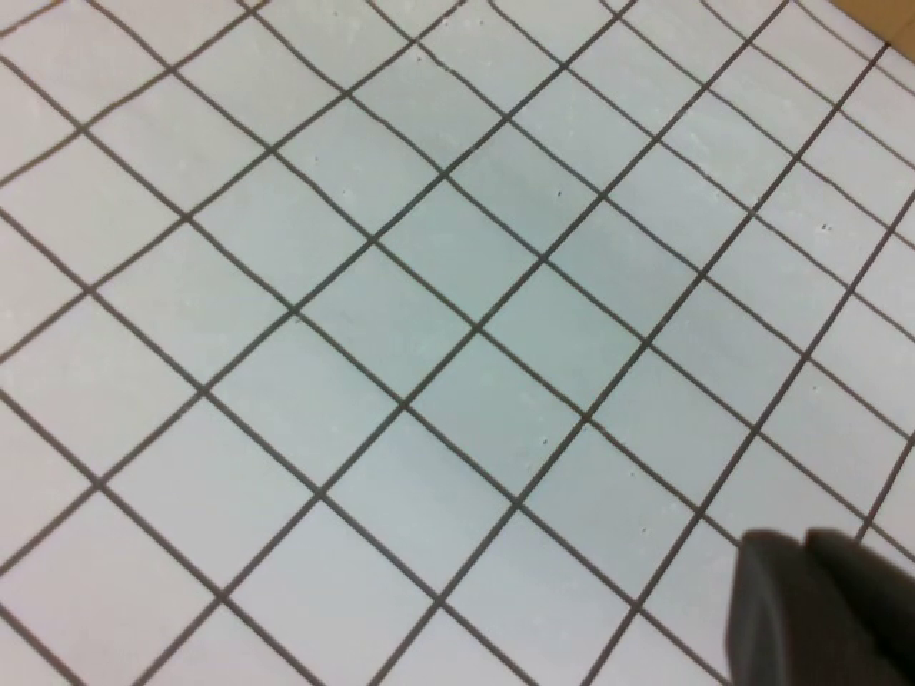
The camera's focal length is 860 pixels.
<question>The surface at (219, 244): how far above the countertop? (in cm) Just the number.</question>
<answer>0.0</answer>
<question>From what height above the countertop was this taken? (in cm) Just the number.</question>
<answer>25.9</answer>
